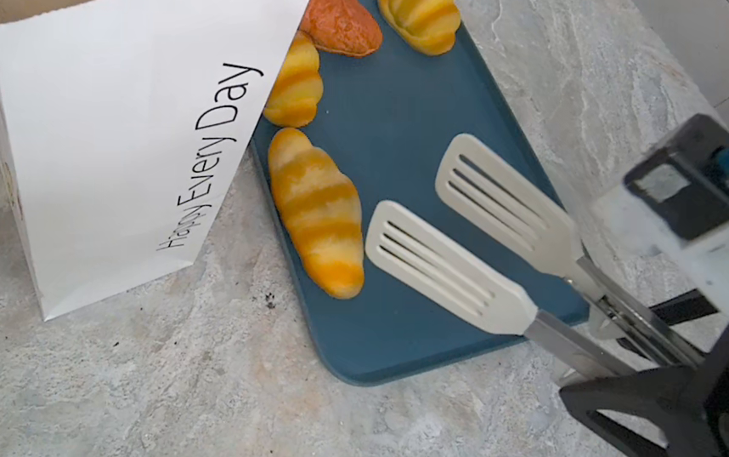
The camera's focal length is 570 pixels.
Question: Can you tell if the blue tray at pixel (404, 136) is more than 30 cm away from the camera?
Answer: Yes.

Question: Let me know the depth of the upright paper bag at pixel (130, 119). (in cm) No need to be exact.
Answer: Its depth is about 21 cm.

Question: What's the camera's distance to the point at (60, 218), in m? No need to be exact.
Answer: Looks like 0.24 m.

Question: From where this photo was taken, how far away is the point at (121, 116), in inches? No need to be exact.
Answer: Its depth is about 8 in.

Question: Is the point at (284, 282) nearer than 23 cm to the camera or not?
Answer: No.

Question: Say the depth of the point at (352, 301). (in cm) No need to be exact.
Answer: It's about 46 cm away.

